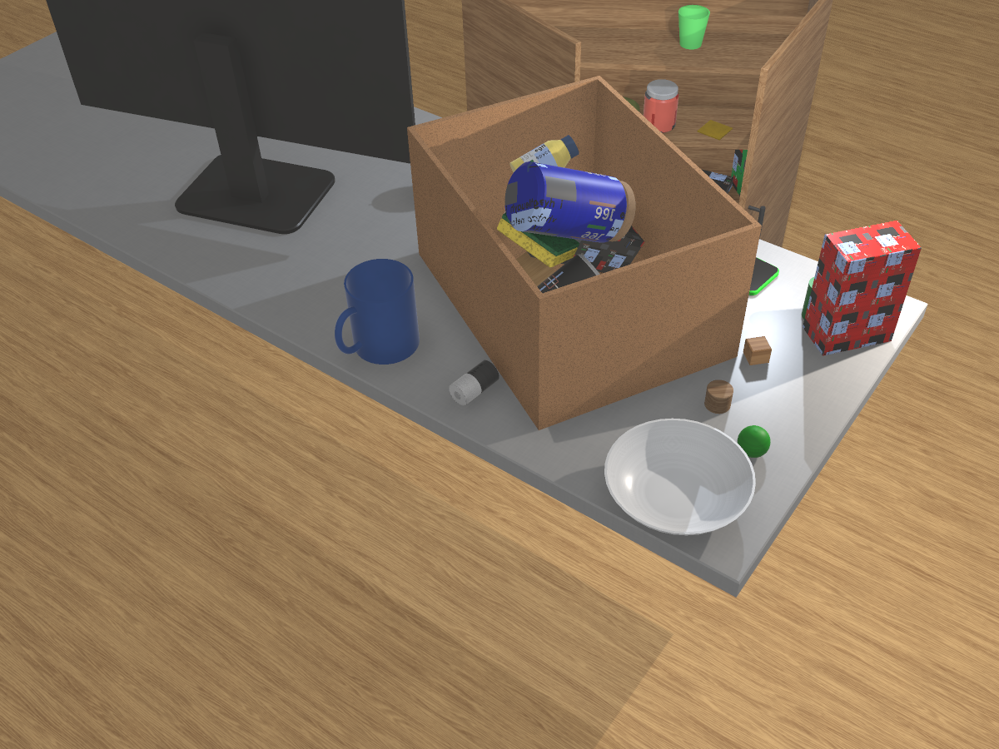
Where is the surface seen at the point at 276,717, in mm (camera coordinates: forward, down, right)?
(1978, 631, -409)

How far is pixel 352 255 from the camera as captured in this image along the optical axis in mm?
1624

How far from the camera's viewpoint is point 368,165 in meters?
1.79

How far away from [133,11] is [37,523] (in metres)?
1.22

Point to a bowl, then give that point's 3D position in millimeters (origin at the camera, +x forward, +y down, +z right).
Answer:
(679, 476), at (1302, 123, 218)

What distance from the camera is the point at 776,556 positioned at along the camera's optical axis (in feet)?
7.24

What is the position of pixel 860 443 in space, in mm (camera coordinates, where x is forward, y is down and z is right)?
(2417, 156, 811)

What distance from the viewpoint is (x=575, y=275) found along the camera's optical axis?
137.3cm

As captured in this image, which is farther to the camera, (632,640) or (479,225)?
(632,640)

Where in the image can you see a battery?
(474, 383)

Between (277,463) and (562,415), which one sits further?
(277,463)

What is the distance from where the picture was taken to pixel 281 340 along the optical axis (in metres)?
1.51

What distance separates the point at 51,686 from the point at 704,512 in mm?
1400

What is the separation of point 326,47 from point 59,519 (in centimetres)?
132.5

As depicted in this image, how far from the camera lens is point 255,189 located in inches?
66.64

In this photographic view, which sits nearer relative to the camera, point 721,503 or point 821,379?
point 721,503

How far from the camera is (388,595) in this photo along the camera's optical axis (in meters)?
2.16

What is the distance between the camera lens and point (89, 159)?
1825 mm

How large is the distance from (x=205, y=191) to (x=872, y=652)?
1.48 metres
